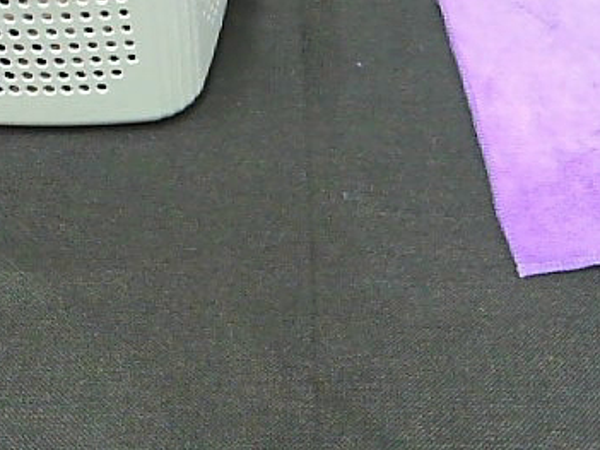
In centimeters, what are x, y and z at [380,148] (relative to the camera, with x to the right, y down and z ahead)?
(4.3, -4.1, 45.3)

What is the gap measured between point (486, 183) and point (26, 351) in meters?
0.24

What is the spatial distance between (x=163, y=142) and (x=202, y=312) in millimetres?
113

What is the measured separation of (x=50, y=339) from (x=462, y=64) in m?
0.28

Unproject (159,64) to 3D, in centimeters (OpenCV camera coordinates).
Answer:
(-7.1, -8.1, 42.9)

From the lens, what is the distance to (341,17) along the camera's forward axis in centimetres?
52.7

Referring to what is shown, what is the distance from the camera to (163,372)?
1.178ft

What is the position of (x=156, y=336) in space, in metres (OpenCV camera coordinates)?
(-0.064, 0.049, 0.371)

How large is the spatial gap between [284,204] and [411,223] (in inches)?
2.50

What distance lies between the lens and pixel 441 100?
480 mm

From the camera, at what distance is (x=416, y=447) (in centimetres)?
34.0

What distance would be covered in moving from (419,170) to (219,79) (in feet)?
0.42

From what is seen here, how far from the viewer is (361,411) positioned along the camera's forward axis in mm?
350

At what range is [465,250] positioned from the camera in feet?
1.34

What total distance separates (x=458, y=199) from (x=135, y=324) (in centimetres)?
17.4

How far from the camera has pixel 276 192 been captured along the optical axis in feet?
1.41

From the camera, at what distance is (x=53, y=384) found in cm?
35.3

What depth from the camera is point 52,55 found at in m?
0.41
